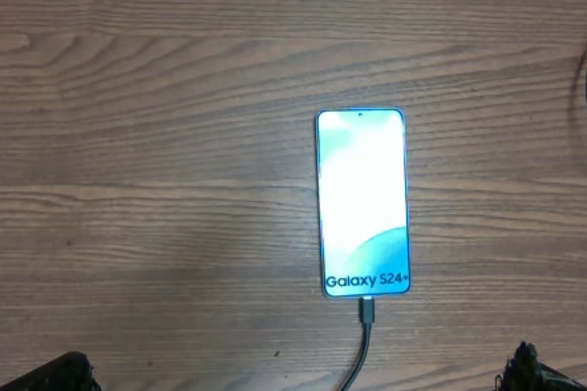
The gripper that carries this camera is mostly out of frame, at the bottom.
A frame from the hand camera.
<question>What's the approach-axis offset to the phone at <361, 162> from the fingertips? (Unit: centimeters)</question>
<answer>27.9 cm</answer>
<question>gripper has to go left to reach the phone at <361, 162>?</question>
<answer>no</answer>
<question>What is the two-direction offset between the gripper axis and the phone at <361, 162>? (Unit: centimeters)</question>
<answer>4.8 cm to the right and 4.1 cm down</answer>
